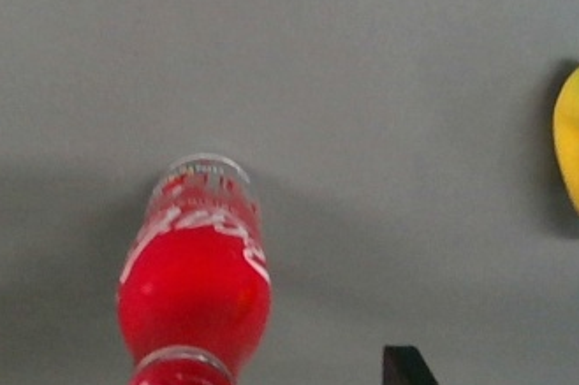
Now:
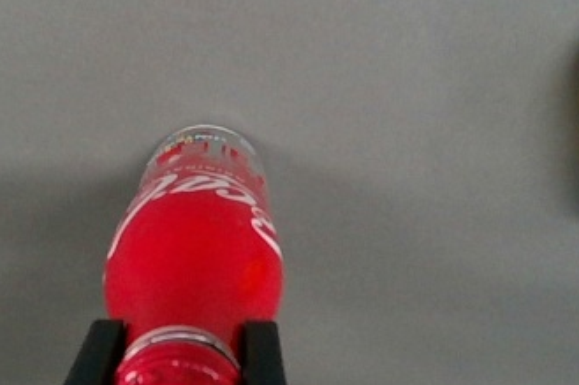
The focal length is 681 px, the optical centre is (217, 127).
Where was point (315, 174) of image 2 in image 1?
[310, 195]
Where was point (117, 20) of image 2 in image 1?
[131, 56]
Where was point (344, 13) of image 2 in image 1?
[336, 50]
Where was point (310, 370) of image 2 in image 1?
[305, 370]
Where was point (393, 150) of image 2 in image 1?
[381, 173]
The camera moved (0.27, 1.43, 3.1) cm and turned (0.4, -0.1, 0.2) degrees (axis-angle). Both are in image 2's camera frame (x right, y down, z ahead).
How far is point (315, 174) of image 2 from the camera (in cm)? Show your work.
In image 1: (310, 195)
Lens distortion: small
Without the rotation = (310, 195) rotated by (-0.4, 0.1, -0.2) degrees = (312, 199)
Parallax in y = 199 − 174 = 25 px
Pixels from centre = 199 − 127 = 72 px
Depth = (focal length × move down − pixels from centre × move ahead) ÷ parallax = (681 × 1.43 − 72 × 3.1) ÷ 25 = (973.83 − 223.2) ÷ 25 = 750.63 ÷ 25 = 30.0 cm
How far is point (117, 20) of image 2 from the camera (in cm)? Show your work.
In image 1: (131, 56)
Lens distortion: small
Without the rotation = (131, 56) rotated by (-0.4, 0.1, -0.2) degrees = (132, 61)
Parallax in y = 61 − 20 = 41 px
Pixels from centre = 61 − 127 = -66 px
Depth = (focal length × move down − pixels from centre × move ahead) ÷ parallax = (681 × 1.43 − (-66) × 3.1) ÷ 41 = (973.83 − (-204.6)) ÷ 41 = 1178.43 ÷ 41 = 28.7 cm
